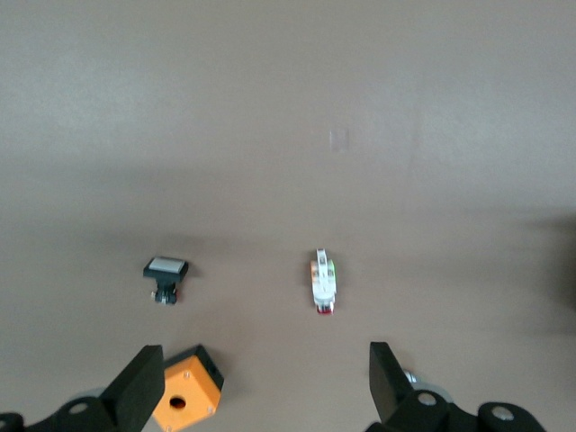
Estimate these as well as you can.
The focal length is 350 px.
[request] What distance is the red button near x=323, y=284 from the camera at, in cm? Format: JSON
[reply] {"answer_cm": 44.4}
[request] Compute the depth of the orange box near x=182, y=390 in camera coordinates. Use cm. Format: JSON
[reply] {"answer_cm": 44.6}
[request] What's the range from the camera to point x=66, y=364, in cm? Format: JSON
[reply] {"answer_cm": 51.1}
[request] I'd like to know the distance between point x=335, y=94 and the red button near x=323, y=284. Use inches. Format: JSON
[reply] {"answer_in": 9.4}
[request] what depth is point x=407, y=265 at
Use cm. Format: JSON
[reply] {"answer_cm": 47.5}
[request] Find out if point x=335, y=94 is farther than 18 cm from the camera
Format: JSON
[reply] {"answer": true}
